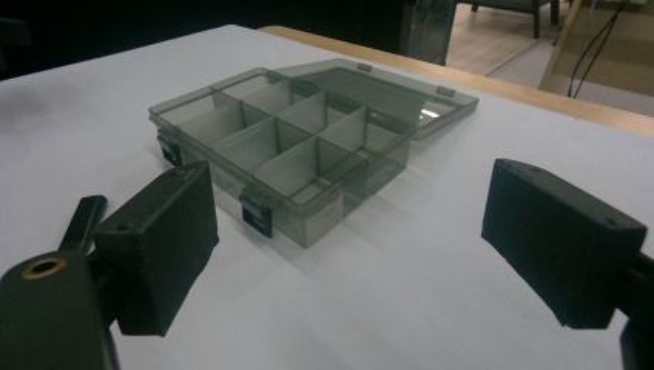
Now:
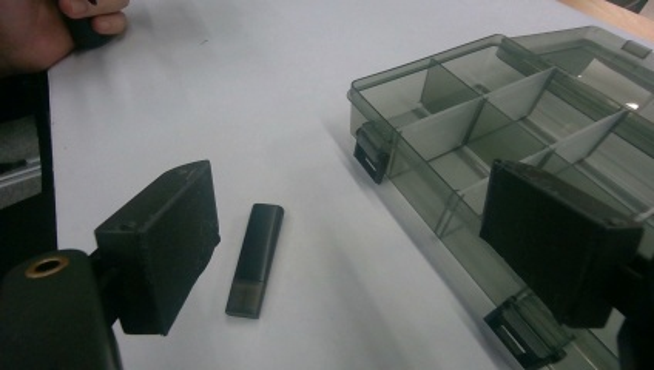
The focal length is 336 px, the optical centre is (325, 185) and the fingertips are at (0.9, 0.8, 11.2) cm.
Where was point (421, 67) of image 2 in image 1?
[205, 94]
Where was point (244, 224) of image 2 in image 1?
[72, 213]
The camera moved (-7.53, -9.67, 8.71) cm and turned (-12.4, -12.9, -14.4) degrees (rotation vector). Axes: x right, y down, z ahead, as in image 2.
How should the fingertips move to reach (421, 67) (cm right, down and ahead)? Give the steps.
Match in image 1: (205, 94)
Lens distortion: small
Without the rotation = (205, 94) rotated by (12.4, 12.9, 14.4) degrees = (314, -3)
Parallax in x = 314 - 421 = -107 px
Pixels from centre = 314 - 325 = -11 px
Depth = (focal length * move right - pixels from centre * move ahead) / parallax = (336 * (-7.53) - (-11) * 8.71) / (-107) = (-2530.08 - (-95.81)) / (-107) = -2434.27 / (-107) = 22.8 cm
Right of the camera = (x - centre x) * depth / focal length = (421 - 325) * 22.8 / 336 = 6.5 cm
Down from the camera = (y - centre y) * depth / focal length = (67 - 185) * 22.8 / 336 = -8.0 cm
Offset = (right, down, depth) - fingertips = (6.5, -8.0, 22.8) - (0.9, 0.8, 11.2) = (5.6, -8.8, 11.6) cm
Would the fingertips close on that exact spot? no
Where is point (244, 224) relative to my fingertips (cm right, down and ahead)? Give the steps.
Match in image 1: (72, 213)
Lens distortion: small
Without the rotation = (72, 213) rotated by (12.4, 12.9, 14.4) degrees = (180, 93)
Parallax in y = 93 - 224 = -131 px
Pixels from centre = 93 - 185 = -92 px
Depth = (focal length * move down - pixels from centre * move ahead) / parallax = (336 * (-9.67) - (-92) * 8.71) / (-131) = (-3249.12 - (-801.32)) / (-131) = -2447.8 / (-131) = 18.7 cm
Right of the camera = (x - centre x) * depth / focal length = (244 - 325) * 18.7 / 336 = -4.5 cm
Down from the camera = (y - centre y) * depth / focal length = (224 - 185) * 18.7 / 336 = 2.2 cm
Offset = (right, down, depth) - fingertips = (-4.5, 2.2, 18.7) - (0.9, 0.8, 11.2) = (-5.4, 1.4, 7.5) cm
Would the fingertips close on that exact spot? no
